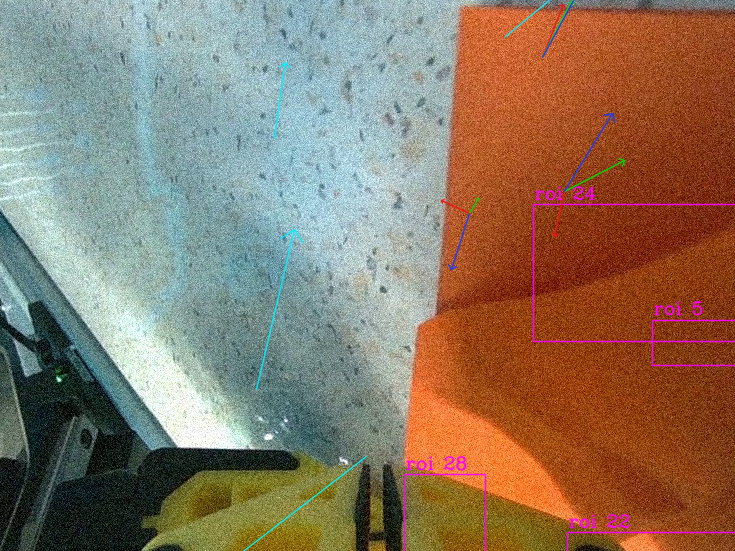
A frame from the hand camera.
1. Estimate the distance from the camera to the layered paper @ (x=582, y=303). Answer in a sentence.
In camera coordinates, the layered paper @ (x=582, y=303) has a depth of 3.2 in.
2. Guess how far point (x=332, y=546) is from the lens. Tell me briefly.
The scene depth at point (x=332, y=546) is 2.4 in.
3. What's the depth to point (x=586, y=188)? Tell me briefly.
In camera coordinates, point (x=586, y=188) has a depth of 3.0 in.
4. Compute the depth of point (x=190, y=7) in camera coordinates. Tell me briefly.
The distance between the lens and point (x=190, y=7) is 5.6 in.
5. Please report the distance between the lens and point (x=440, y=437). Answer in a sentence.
Seen from the camera, point (x=440, y=437) lies at a depth of 4.6 in.
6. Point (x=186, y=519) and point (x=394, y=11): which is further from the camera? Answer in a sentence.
From the camera's viewpoint, the farther of point (x=186, y=519) and point (x=394, y=11) is point (x=186, y=519).
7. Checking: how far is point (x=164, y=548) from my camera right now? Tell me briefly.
The z-distance from the camera to point (x=164, y=548) is 2.4 in.
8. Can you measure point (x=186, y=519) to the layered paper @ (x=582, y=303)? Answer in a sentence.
The segment joining point (x=186, y=519) and the layered paper @ (x=582, y=303) has a length of 4.0 in.
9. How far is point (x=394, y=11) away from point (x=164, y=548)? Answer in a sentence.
In the real scene, point (x=394, y=11) and point (x=164, y=548) are separated by 3.6 in, point to point.
